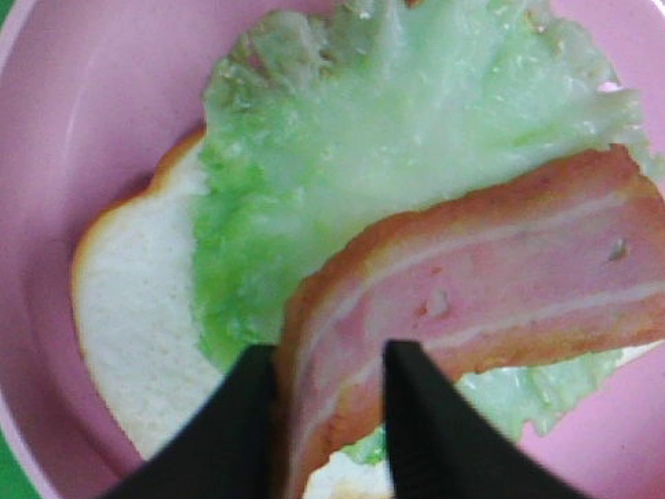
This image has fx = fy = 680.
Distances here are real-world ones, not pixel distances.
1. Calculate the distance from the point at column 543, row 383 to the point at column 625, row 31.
3.6 in
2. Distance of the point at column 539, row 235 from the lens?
5.8 in
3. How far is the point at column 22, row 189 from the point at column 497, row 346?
4.3 in
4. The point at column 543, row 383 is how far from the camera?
6.6 in
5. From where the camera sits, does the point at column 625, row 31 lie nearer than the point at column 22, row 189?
no
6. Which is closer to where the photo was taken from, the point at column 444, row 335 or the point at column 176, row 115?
the point at column 444, row 335
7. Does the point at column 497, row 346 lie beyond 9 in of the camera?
no
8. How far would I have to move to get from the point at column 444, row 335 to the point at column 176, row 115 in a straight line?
3.3 in
